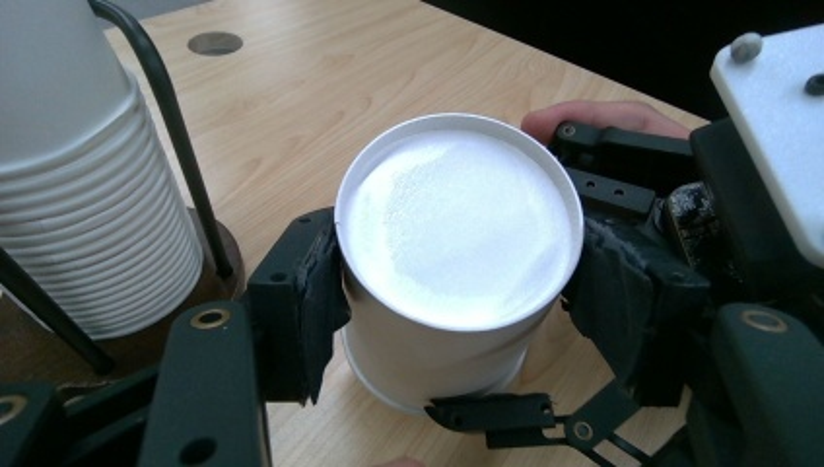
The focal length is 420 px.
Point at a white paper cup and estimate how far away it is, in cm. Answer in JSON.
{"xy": [459, 218], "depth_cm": 9.7}
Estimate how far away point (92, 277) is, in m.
0.159
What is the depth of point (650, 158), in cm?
14.9
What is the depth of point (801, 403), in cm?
4.9
